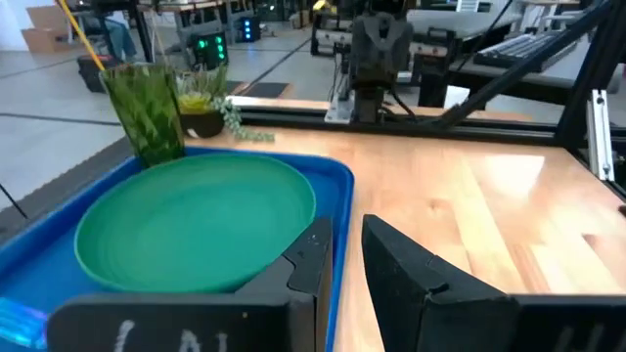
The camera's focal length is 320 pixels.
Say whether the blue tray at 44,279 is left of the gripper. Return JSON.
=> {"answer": true}
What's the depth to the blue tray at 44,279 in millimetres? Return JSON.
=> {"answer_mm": 315}
